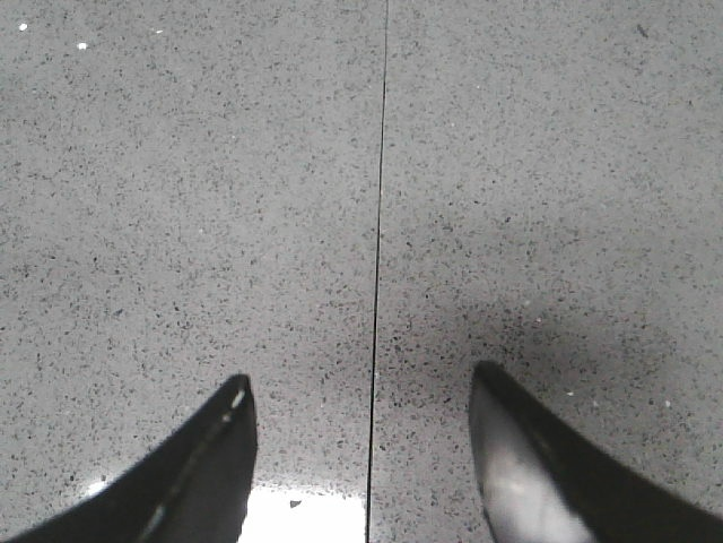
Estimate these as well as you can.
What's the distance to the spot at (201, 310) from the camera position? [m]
It's roughly 0.334 m from the lens.

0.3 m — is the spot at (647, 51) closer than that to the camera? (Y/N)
N

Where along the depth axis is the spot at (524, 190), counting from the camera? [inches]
The depth is 13.6 in.

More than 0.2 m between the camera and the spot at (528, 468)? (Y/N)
N

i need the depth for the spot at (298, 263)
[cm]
Close to 34.0 cm.

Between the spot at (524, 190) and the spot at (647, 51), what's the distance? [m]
Best guess: 0.129 m.

